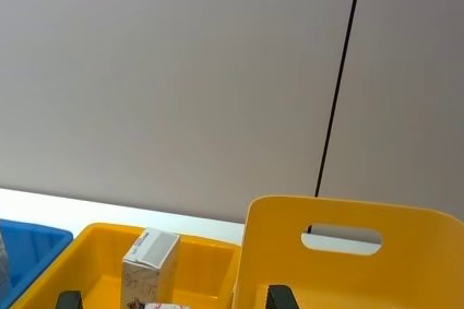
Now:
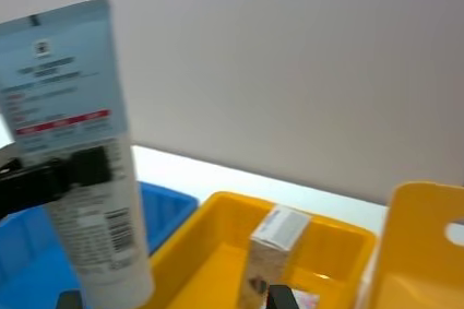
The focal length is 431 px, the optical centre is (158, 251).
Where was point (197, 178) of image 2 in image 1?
[70, 214]
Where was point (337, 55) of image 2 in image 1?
[187, 89]
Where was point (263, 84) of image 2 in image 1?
[125, 119]
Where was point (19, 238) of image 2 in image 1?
out of view
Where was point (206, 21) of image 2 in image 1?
[64, 61]
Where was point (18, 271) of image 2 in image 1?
out of view
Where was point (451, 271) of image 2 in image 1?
[308, 274]
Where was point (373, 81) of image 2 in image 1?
[221, 112]
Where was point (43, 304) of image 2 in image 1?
out of view
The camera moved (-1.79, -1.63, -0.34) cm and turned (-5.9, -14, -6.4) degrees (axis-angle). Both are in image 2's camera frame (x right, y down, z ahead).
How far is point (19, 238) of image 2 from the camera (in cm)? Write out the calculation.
Match in image 1: out of view, so can't triangulate
Depth by eye ~ 50.2 cm
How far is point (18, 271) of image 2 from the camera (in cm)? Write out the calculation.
Match in image 1: out of view, so can't triangulate
Depth by eye ~ 51.5 cm
